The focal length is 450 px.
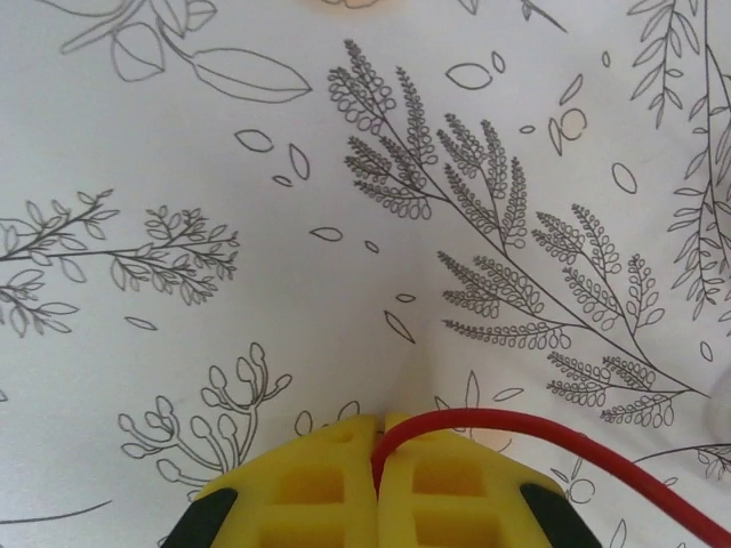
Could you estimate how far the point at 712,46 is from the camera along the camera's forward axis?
0.091 m

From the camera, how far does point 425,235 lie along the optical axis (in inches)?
3.48

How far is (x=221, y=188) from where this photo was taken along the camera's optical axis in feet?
0.266

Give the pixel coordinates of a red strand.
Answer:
[552, 429]

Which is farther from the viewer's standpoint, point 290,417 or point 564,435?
point 290,417

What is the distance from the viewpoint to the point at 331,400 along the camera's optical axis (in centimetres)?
9.2

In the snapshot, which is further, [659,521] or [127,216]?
[659,521]

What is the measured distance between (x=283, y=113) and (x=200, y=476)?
0.074 metres

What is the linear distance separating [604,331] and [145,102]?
0.103 m

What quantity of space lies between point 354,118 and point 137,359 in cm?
6.1

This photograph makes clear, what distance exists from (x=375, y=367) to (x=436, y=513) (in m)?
0.036

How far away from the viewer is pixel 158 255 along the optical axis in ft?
0.268

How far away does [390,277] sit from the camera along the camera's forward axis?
0.292 ft

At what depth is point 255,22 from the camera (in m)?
0.077

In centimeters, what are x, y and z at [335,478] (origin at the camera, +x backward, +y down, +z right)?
(-7.2, 3.3, -0.6)

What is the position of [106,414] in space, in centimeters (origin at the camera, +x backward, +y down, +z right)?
(-8.5, 2.7, -5.1)

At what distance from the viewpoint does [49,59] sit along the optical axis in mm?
74

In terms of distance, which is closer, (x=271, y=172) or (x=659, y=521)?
(x=271, y=172)
